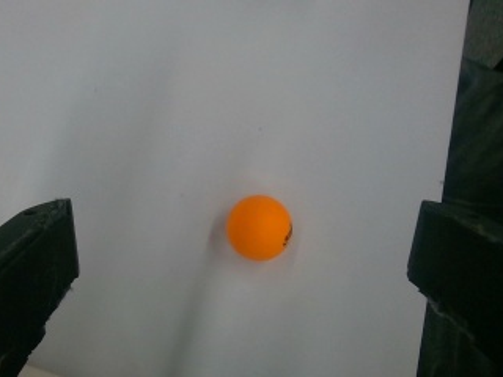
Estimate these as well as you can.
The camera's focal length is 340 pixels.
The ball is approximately 3.9 centimeters in width.
